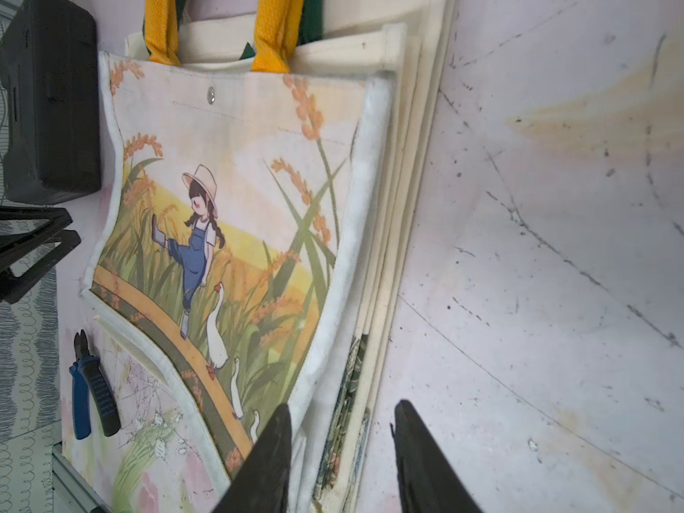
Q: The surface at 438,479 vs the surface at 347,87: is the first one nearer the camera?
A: yes
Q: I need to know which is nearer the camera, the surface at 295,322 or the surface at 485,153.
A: the surface at 485,153
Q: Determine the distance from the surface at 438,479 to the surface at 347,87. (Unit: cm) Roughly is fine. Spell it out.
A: fifteen centimetres
